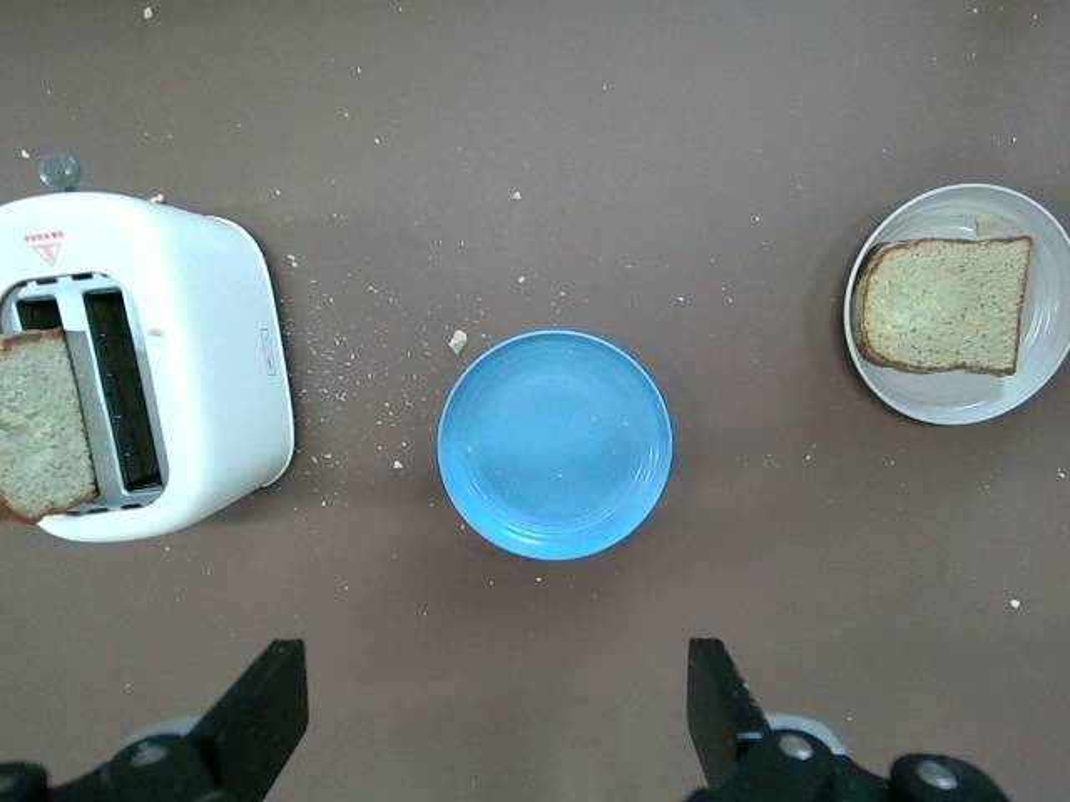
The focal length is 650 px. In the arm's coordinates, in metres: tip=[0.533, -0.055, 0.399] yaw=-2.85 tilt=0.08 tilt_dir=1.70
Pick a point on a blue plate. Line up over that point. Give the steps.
Blue plate: pixel (555, 433)
Spot straight below the gripper: (534, 403)
Offset right in the image ≈ 0.018 m
Offset up in the image ≈ -0.027 m
Image right, in the arm's axes = (cos(yaw), sin(yaw)) = (cos(-2.85), sin(-2.85)) = (-0.958, -0.287)
Image up, in the arm's axes = (-sin(yaw), cos(yaw)) = (0.287, -0.958)
Move = offset right × image right + offset up × image up = 0.018 × (-0.958, -0.287) + (-0.027) × (0.287, -0.958) = (-0.025, 0.021) m
Goal = tip + move = (0.533, -0.055) + (-0.025, 0.021) = (0.508, -0.034) m
Distance to move = √((-0.025)² + 0.021²) = 0.033 m
Lined up before the move (within 0.02 m)? 0.033 ≥ 0.02, so no
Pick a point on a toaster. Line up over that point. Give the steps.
Toaster: pixel (157, 293)
Spot straight below the gripper: (534, 403)
Offset right in the image ≈ -0.224 m
Offset up in the image ≈ 0.098 m
Image right, in the arm's axes = (cos(yaw), sin(yaw)) = (cos(-2.85), sin(-2.85)) = (-0.958, -0.287)
Image up, in the arm's axes = (-sin(yaw), cos(yaw)) = (0.287, -0.958)
Move = offset right × image right + offset up × image up = -0.224 × (-0.958, -0.287) + 0.098 × (0.287, -0.958) = (0.243, -0.030) m
Goal = tip + move = (0.533, -0.055) + (0.243, -0.030) = (0.776, -0.085) m
Distance to move = √(0.243² + (-0.030)²) = 0.245 m
Lined up before the move (within 0.02 m)? 0.245 ≥ 0.02, so no
